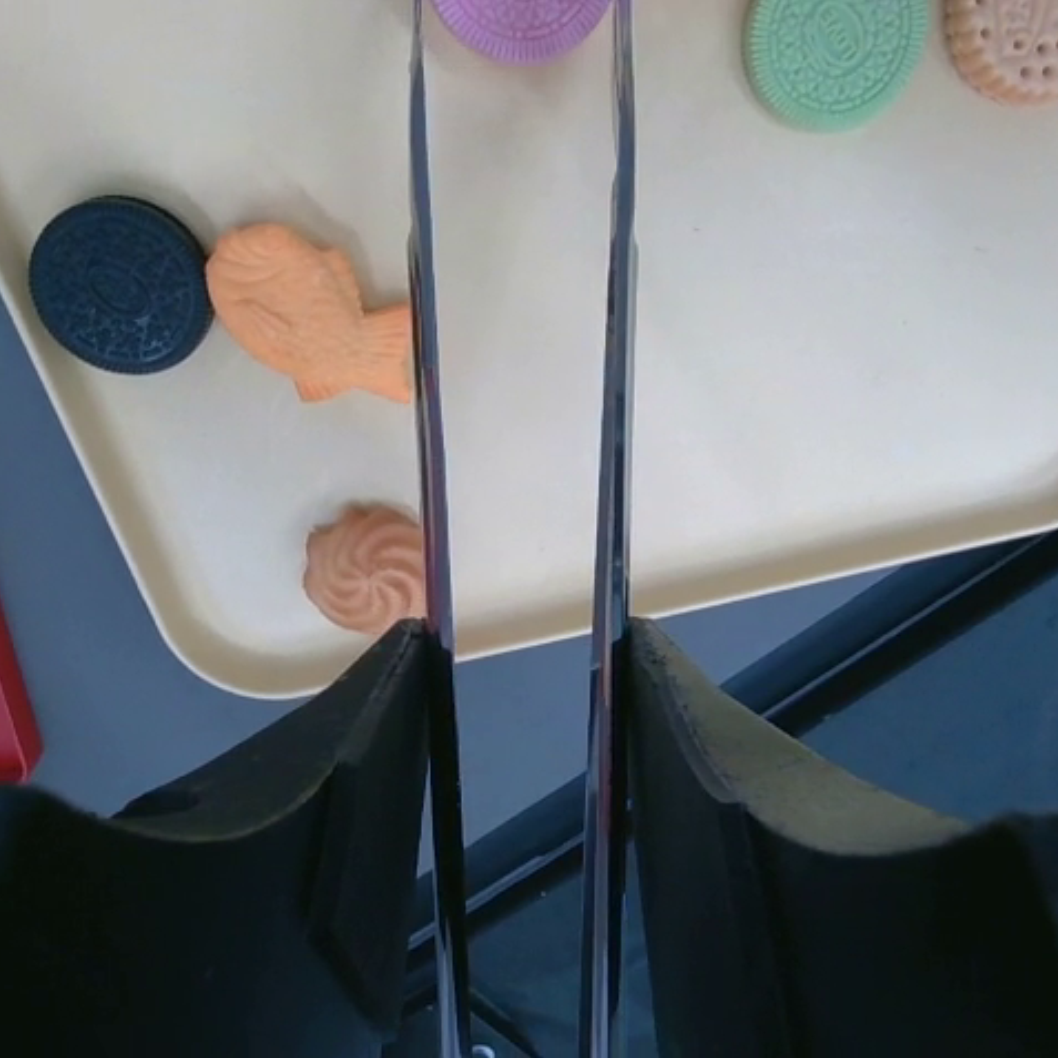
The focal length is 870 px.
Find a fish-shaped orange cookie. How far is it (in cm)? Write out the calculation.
Location: (285, 296)
Edge pixels: (217, 242), (410, 395)
Size in the image = √((410 − 217)² + (395 − 242)²) = 246 px
Real size ≈ 6.4 cm
Depth = focal length × real size / size in the image = 870 × 6.4 / 246 = 22.6 cm
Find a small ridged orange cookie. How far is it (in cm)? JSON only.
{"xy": [1025, 49], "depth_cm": 21.2}
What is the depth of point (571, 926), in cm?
34.7
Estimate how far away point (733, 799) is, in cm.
7.5
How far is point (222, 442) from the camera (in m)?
0.260
